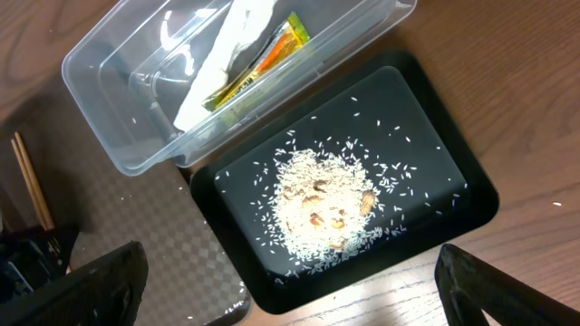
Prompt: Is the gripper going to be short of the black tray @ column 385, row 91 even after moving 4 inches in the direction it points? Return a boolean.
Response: True

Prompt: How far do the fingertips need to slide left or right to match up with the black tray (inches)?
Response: Something like 4.0 inches right.

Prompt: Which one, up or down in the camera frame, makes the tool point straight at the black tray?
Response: In the picture, up.

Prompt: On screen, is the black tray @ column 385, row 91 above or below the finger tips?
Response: In the photo, the black tray @ column 385, row 91 is above the finger tips.

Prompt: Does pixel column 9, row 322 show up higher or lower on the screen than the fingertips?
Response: In the 2D image, pixel column 9, row 322 appears lower than the fingertips.

